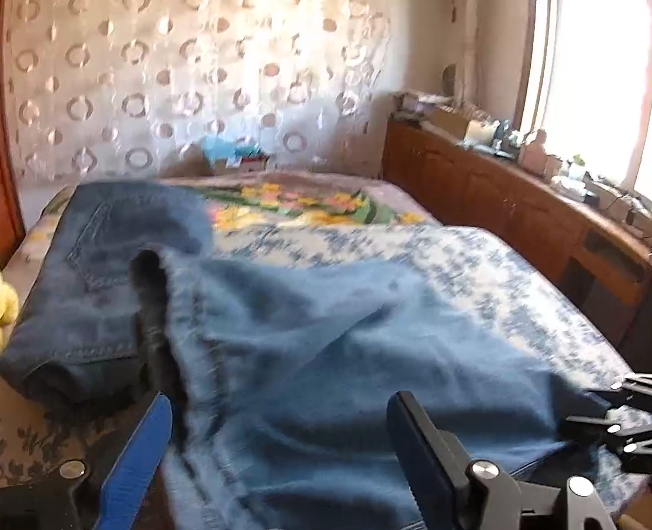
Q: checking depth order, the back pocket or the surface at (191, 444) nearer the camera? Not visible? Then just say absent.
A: the surface at (191, 444)
